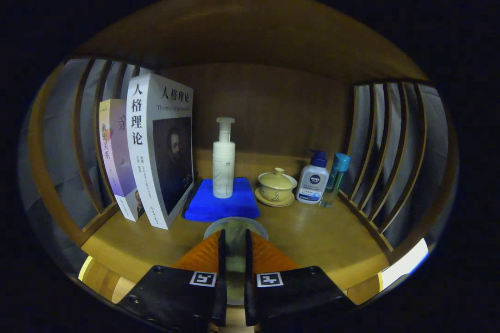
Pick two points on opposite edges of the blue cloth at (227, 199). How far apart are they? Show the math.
Actual size ≈ 12.1 cm
Opposite edges: (191, 201), (254, 198)
Apparent size = √((254 − 191)² + (201 − 198)²) = 63 px
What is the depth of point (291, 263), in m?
0.08
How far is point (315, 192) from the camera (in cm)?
29.7
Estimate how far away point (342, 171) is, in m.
0.26
